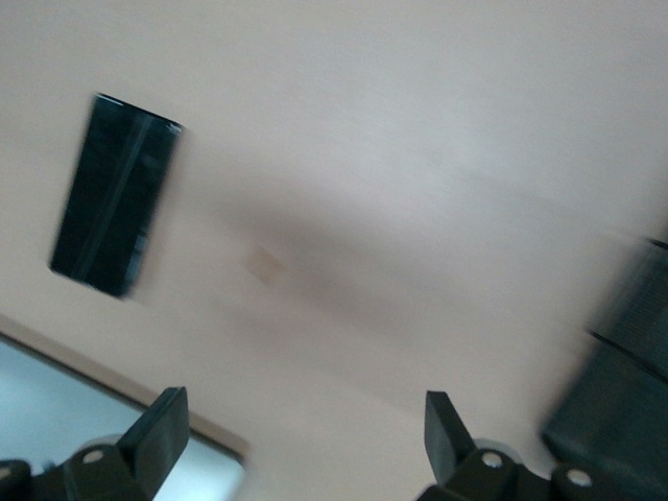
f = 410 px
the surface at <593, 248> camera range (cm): 33.1
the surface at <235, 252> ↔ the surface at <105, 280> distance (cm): 12.0
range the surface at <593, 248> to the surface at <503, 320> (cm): 9.4
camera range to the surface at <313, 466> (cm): 38.0
